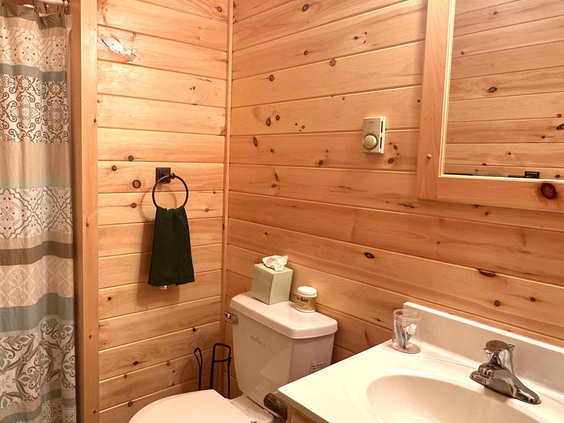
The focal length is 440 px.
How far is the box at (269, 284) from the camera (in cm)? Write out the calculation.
Opposite edges: (251, 284), (291, 284)
Physical span ≈ 16.2 cm
Span in the image = 291 − 251 = 40 px
Depth = focal length × physical span ÷ span in the image = 440 × 16.2 ÷ 40 = 178.2 cm
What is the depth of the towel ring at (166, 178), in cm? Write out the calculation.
Opposite edges: (158, 167), (158, 209)
Physical span ≈ 18.2 cm
Span in the image = 209 − 167 = 42 px
Depth = focal length × physical span ÷ span in the image = 440 × 18.2 ÷ 42 = 190.7 cm
